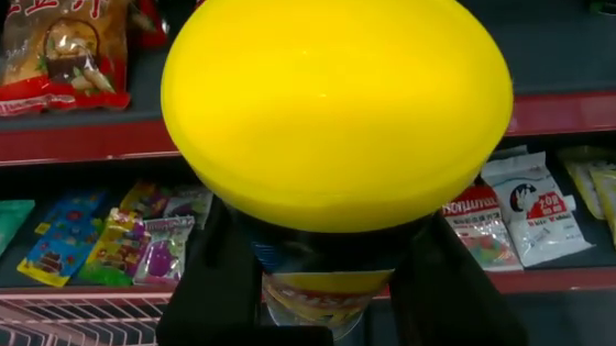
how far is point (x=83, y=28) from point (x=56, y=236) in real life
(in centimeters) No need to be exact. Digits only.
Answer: 58
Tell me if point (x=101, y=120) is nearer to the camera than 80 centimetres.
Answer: Yep.
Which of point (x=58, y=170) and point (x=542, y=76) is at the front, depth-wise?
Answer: point (x=542, y=76)
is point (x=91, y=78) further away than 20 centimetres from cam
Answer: Yep.
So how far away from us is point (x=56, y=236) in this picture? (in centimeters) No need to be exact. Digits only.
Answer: 77
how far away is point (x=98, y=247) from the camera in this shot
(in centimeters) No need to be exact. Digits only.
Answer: 73
